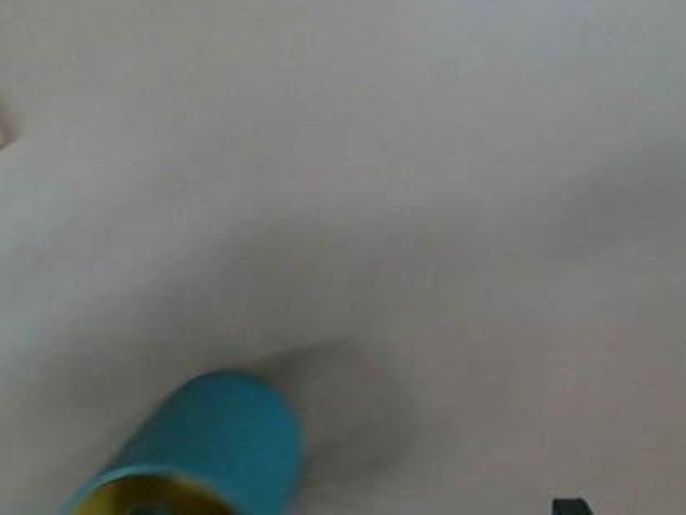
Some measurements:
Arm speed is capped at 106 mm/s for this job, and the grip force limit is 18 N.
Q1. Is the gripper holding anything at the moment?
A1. No grip on any object can be seen in this view.

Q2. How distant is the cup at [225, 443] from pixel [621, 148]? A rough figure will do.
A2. It comes to 21 centimeters.

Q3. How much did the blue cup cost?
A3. I can't tell the cup's price from a photo.

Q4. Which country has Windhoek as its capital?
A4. Windhoek is the capital of Namibia.

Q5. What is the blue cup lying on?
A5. A plain, pale greyish surface.

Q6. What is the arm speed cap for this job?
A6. 106 mm/s

